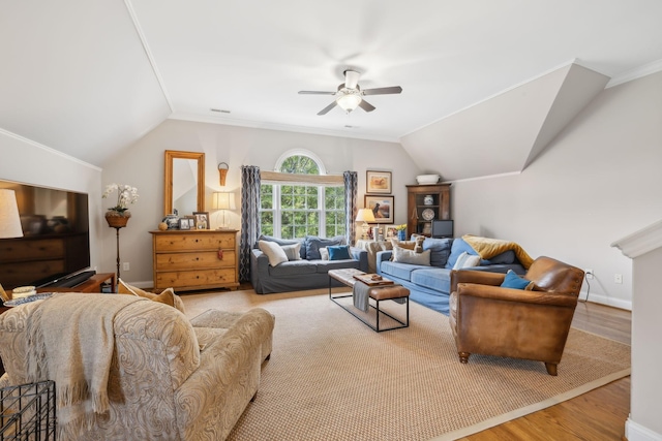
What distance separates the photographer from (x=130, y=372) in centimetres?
115

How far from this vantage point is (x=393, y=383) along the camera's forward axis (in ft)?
7.24

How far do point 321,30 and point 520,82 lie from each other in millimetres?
2734

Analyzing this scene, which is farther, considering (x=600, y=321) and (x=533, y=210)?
(x=533, y=210)

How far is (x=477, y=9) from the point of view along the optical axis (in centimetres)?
248

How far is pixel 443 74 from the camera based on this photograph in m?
3.65

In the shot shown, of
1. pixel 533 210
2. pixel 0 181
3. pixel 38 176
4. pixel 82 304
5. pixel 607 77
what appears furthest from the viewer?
pixel 533 210

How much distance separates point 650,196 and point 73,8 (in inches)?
228

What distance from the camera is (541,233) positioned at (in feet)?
15.9

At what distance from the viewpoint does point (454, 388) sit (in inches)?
84.3

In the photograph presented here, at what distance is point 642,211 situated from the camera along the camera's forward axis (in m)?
3.69

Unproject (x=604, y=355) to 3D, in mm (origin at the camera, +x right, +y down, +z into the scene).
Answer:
(2356, 1167, 2639)

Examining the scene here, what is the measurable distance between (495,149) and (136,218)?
19.6 feet

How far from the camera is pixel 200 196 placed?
5.17 m

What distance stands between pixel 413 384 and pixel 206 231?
3682 mm

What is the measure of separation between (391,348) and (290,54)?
3.07 m

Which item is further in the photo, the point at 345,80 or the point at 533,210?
the point at 533,210

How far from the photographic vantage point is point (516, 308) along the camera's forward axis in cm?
232

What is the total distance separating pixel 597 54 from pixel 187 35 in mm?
4161

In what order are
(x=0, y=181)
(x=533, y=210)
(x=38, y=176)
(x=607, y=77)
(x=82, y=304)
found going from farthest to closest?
(x=533, y=210), (x=607, y=77), (x=38, y=176), (x=0, y=181), (x=82, y=304)

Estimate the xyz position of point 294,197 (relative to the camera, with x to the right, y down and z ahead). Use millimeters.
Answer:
(-715, -443, 5965)

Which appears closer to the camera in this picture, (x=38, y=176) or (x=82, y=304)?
(x=82, y=304)

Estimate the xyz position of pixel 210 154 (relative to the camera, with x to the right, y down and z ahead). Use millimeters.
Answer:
(-2069, -1137, 5262)
